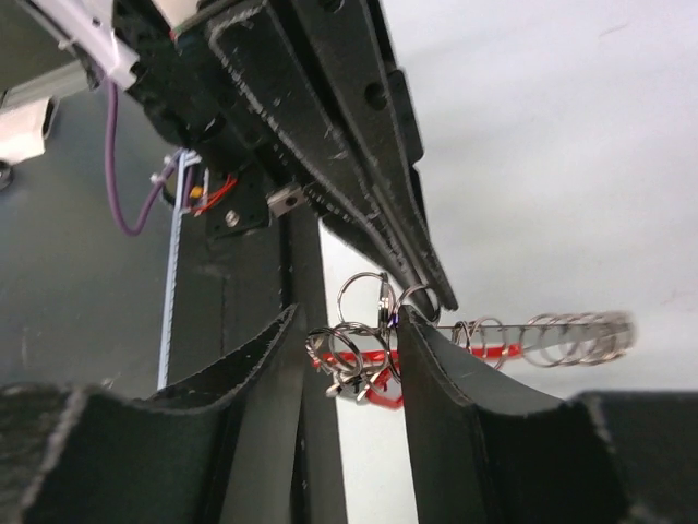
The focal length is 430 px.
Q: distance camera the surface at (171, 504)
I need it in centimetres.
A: 4.9 cm
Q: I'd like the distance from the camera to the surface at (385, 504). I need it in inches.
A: 11.7 in
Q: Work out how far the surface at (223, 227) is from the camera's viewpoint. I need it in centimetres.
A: 43.9 cm
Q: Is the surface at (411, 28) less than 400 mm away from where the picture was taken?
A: no
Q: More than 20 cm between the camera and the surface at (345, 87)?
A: no
